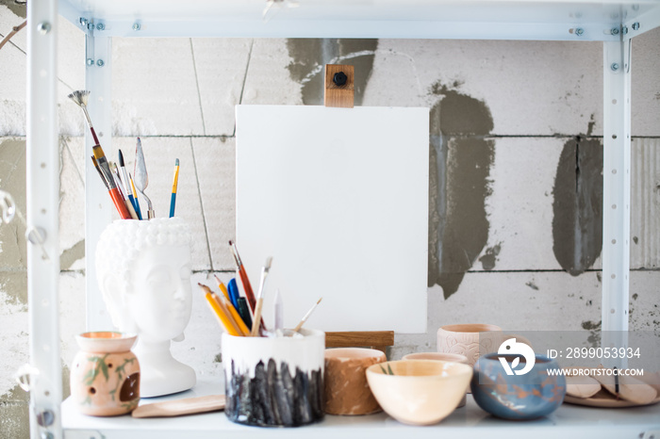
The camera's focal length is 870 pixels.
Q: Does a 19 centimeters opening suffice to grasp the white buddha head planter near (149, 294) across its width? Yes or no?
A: Yes.
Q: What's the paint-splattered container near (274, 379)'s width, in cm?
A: The paint-splattered container near (274, 379): about 11.1 centimeters.
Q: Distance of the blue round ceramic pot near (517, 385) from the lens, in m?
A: About 0.991 meters.
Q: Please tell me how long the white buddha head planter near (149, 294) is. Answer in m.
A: I'd say 0.222 meters.
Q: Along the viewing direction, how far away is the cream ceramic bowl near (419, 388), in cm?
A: Somewhere near 95.4 centimeters.
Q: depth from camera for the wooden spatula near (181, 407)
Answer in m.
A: Approximately 1.032 meters.
